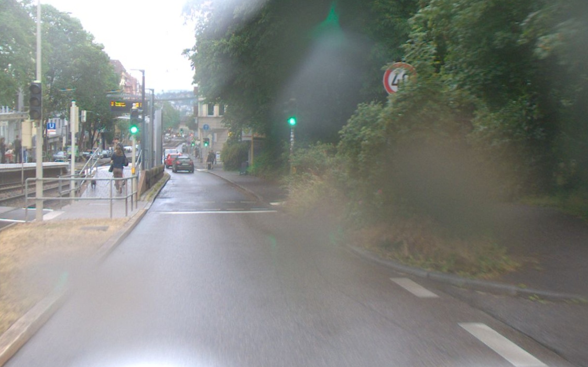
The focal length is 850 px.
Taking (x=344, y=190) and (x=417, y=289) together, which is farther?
(x=344, y=190)

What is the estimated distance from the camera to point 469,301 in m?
9.22

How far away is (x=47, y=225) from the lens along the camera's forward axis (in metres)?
18.6

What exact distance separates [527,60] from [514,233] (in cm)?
244

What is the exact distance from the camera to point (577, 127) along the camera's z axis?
52.4 ft

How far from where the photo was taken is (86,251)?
43.9 feet

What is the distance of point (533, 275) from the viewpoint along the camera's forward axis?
31.8 ft

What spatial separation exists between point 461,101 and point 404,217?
184 centimetres

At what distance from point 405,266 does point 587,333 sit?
14.0 ft

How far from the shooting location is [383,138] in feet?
38.1

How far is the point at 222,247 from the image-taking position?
14490 mm

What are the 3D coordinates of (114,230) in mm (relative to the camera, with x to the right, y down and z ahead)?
(-3641, 907, 17064)

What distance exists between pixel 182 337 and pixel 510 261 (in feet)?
14.8

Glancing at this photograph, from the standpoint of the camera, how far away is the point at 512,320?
809 centimetres

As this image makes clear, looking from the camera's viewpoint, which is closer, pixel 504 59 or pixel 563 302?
pixel 563 302

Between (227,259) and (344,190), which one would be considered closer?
(227,259)

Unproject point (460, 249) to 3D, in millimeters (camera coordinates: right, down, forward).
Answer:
(2095, 788, 10847)

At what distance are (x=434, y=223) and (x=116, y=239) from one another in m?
6.20

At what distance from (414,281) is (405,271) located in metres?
0.52

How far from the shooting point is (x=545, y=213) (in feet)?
48.4

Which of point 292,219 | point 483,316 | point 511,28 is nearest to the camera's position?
point 483,316

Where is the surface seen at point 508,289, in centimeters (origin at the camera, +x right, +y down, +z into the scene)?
(230, 109, 929)

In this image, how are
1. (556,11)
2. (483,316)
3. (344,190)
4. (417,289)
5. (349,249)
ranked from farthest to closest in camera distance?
(344,190)
(349,249)
(417,289)
(556,11)
(483,316)
